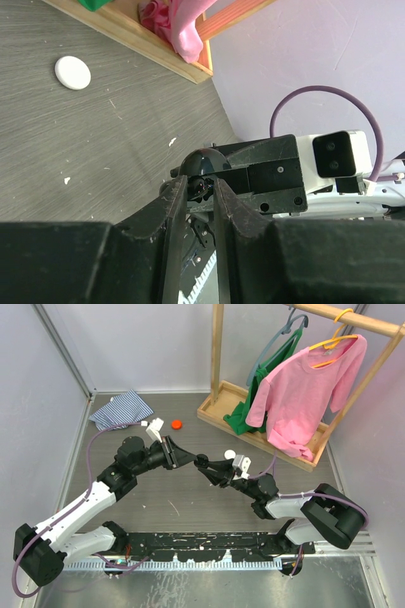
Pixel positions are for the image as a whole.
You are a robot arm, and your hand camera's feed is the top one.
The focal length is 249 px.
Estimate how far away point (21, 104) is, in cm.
31.0
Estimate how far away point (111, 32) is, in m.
0.438
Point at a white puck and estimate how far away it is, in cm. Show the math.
Location: (73, 71)
Edges: (61, 84), (83, 62)
Size in pixels = sqrt((83 - 61)^2 + (84 - 62)^2) = 31 px
Actual size ≈ 4.7 cm
Depth = focal length * actual size / size in pixels = 249 * 4.7 / 31 = 37.8 cm
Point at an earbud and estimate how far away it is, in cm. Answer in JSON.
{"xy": [200, 185], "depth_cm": 16.3}
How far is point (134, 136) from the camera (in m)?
0.447
